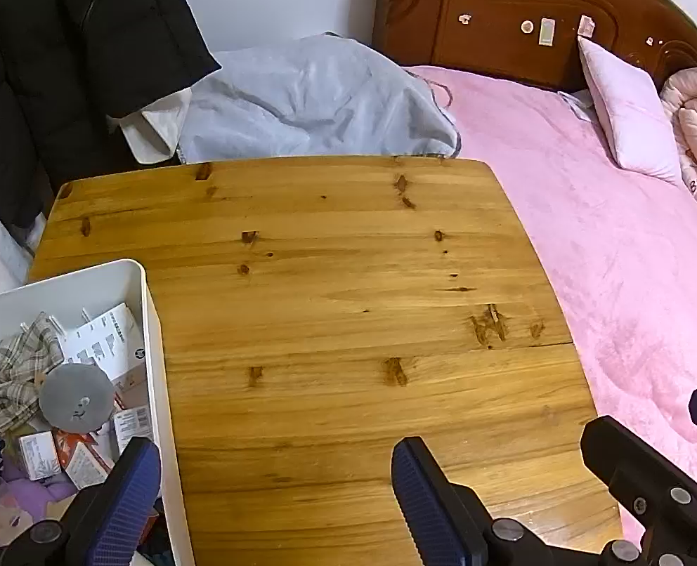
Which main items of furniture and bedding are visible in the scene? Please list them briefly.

Table, bed, pillow, pink bedding

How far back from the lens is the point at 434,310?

approximately 462mm

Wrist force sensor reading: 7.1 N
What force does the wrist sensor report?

7.1 N

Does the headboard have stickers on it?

Yes, it does.

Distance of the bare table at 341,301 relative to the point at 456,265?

approximately 149mm

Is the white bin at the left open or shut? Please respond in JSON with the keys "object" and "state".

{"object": "white bin", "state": "open"}

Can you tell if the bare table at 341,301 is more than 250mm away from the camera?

yes

